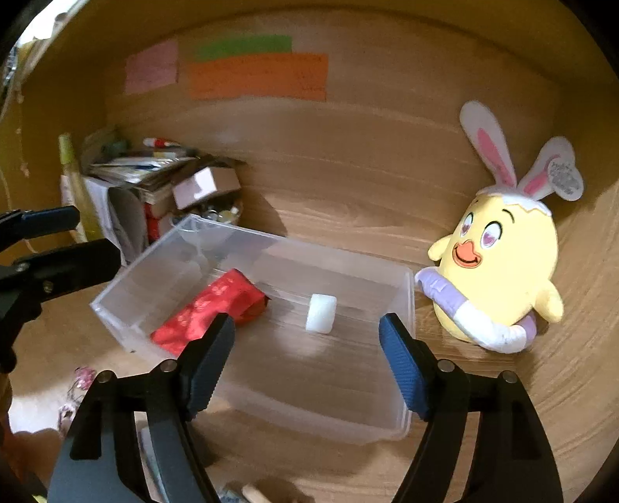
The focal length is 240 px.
(1) Which lies at a shorter distance from the camera: the yellow bunny plush at (501,263) or pixel (374,233)?
(A) the yellow bunny plush at (501,263) (B) pixel (374,233)
Solution: A
(2) Measure the yellow bunny plush at (501,263) to the white tape roll at (320,312), straight line.
(A) 14.0 in (B) 7.2 in
Solution: B
(3) Who's farther from the camera here, the red packet at (204,309) or pixel (131,335)?
(A) pixel (131,335) (B) the red packet at (204,309)
Solution: B
(4) depth of the white tape roll at (320,312)
(A) 9.0 in (B) 84.2 in (C) 39.9 in (D) 18.9 in
Solution: A
(5) Give the depth of pixel (236,259) relative to the camera.
(A) 6.1 in (B) 11.1 in (C) 1.9 in (D) 3.4 in
Solution: B
(6) What's the 3D distance the red packet at (204,309) to pixel (374,233)?
(A) 19.7 in (B) 79.7 in (C) 39.7 in (D) 9.8 in
Solution: D
